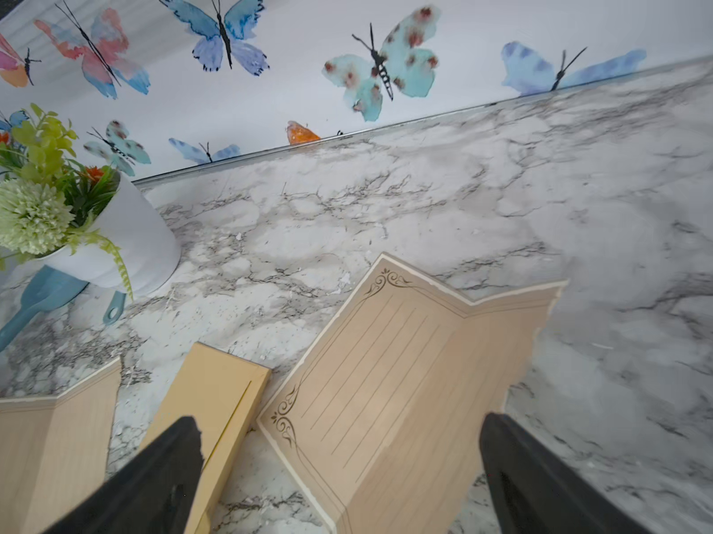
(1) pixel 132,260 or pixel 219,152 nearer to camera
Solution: pixel 132,260
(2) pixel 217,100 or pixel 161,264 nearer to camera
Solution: pixel 161,264
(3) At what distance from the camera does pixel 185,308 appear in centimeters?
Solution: 34.9
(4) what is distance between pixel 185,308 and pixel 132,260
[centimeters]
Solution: 8.0
